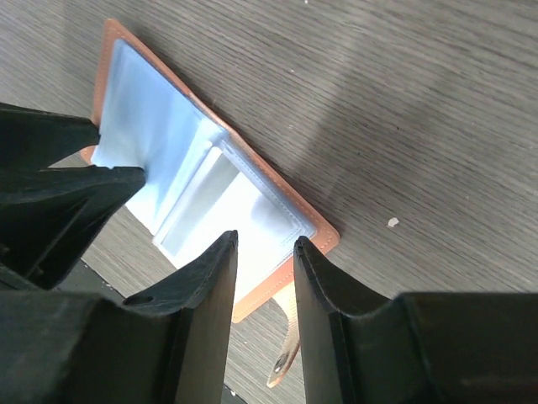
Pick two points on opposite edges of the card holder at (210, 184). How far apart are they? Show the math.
Physical size ≈ 16.2 cm
Edges: (95, 90), (290, 282)
Size in pixels = √((290 − 95)² + (282 − 90)²) = 274 px
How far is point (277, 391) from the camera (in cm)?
22.3
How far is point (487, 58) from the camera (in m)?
0.11
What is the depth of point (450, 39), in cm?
10.9
